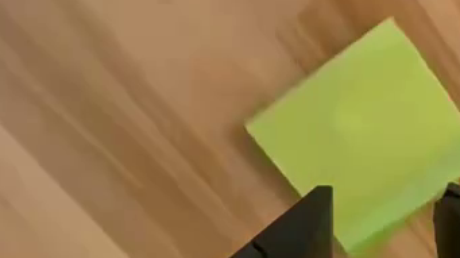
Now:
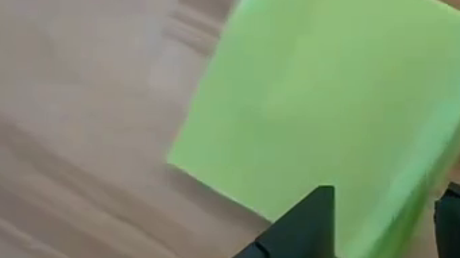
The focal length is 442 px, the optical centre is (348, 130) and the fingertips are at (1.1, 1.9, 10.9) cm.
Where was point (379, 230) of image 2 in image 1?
[381, 225]
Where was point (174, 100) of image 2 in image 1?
[262, 85]
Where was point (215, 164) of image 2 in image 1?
[280, 146]
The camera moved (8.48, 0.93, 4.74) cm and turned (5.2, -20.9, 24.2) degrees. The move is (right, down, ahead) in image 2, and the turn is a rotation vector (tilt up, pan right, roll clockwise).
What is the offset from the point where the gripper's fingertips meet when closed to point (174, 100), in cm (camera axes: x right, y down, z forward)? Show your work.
Same point in image 1: (262, 85)
Lens distortion: small
Corrected for the turn = (262, 85) rotated by (-5.2, 20.9, -24.2) degrees = (418, 130)
Parallax in x = 418 - 174 = 244 px
Pixels from centre = 418 - 348 = 70 px
Depth = (focal length * move right - pixels from centre * move ahead) / parallax = (442 * 8.48 - 70 * 4.74) / 244 = (3748.16 - 331.8) / 244 = 3416.36 / 244 = 14.0 cm
Right of the camera = (x - centre x) * depth / focal length = (174 - 348) * 14.0 / 442 = -5.5 cm
Down from the camera = (y - centre y) * depth / focal length = (100 - 130) * 14.0 / 442 = -1.0 cm
Offset = (right, down, depth) - fingertips = (-5.5, -1.0, 14.0) - (1.1, 1.9, 10.9) = (-6.6, -2.9, 3.1) cm
Between the fingers? no
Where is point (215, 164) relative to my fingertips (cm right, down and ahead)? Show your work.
Same point in image 1: (280, 146)
Lens distortion: small
Corrected for the turn = (280, 146) rotated by (-5.2, 20.9, -24.2) degrees = (460, 179)
Parallax in x = 460 - 215 = 245 px
Pixels from centre = 460 - 348 = 112 px
Depth = (focal length * move right - pixels from centre * move ahead) / parallax = (442 * 8.48 - 112 * 4.74) / 245 = (3748.16 - 530.88) / 245 = 3217.28 / 245 = 13.1 cm
Right of the camera = (x - centre x) * depth / focal length = (215 - 348) * 13.1 / 442 = -3.9 cm
Down from the camera = (y - centre y) * depth / focal length = (164 - 130) * 13.1 / 442 = 1.0 cm
Offset = (right, down, depth) - fingertips = (-3.9, 1.0, 13.1) - (1.1, 1.9, 10.9) = (-5.0, -0.9, 2.2) cm
Between the fingers? no
